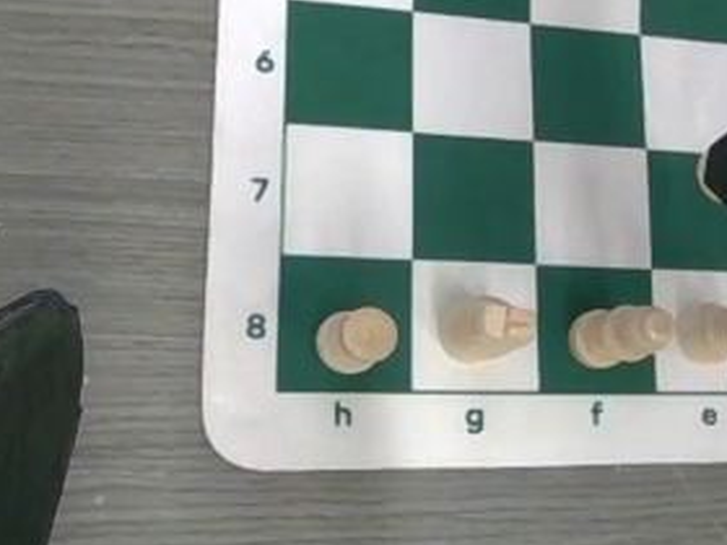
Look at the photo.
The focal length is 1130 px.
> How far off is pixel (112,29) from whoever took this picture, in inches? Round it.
Roughly 12 in.
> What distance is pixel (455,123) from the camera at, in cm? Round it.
Roughly 32 cm.
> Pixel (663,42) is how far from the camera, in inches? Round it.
Roughly 14 in.
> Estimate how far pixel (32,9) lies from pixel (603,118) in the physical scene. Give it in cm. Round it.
Roughly 17 cm.
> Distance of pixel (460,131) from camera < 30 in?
Yes.
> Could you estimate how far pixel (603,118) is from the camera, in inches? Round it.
Roughly 13 in.
